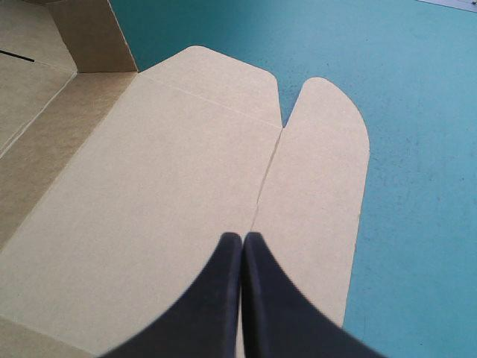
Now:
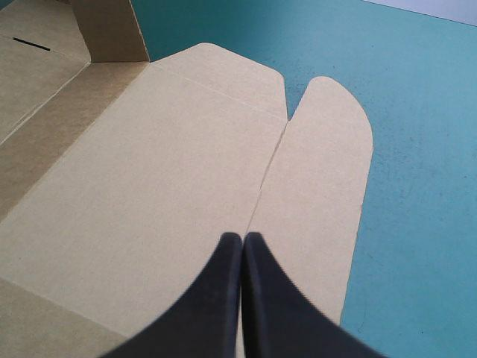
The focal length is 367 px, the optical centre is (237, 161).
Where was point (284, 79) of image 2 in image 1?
[277, 81]
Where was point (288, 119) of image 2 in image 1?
[283, 126]
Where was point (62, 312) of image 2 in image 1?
[65, 346]
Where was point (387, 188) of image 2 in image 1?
[384, 195]
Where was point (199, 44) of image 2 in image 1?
[187, 48]
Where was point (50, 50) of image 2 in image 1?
[34, 61]
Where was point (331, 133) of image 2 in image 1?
[326, 138]
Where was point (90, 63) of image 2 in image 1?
[77, 74]
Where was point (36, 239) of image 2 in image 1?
[34, 271]
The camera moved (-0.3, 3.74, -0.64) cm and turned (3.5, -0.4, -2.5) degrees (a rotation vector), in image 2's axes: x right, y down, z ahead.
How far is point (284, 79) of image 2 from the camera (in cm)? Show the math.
In image 1: (277, 81)
Lens distortion: small
With the camera's turn undone = (277, 81) rotated by (-3.5, 0.4, 2.5) degrees = (282, 106)
Disparity in y = 106 - 79 = 27 px
Pixels from centre = 106 - 161 = -55 px
Depth = (focal length × move down - pixels from centre × move ahead) / disparity = (367 × 3.74 - (-55) × (-0.64)) / 27 = (1372.58 - 35.2) / 27 = 1337.38 / 27 = 49.5 cm
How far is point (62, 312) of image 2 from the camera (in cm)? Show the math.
In image 1: (65, 346)
Lens distortion: small
With the camera's turn undone = (65, 346) rotated by (-3.5, 0.4, 2.5) degrees = (54, 366)
Disparity in y = 366 - 312 = 54 px
Pixels from centre = 366 - 161 = 205 px
Depth = (focal length × move down - pixels from centre × move ahead) / disparity = (367 × 3.74 - 205 × (-0.64)) / 54 = (1372.58 - (-131.2)) / 54 = 1503.78 / 54 = 27.8 cm
